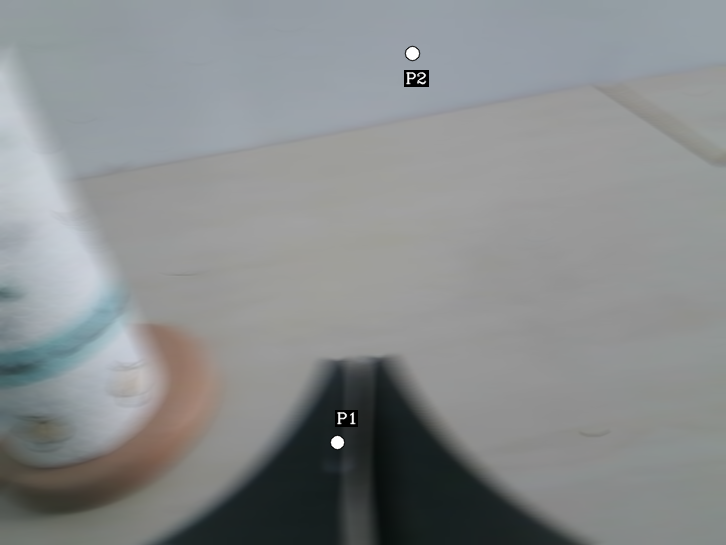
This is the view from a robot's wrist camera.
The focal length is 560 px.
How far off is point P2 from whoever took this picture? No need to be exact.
About 25 inches
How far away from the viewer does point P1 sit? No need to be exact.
About 3 inches
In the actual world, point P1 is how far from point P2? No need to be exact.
About 24 inches
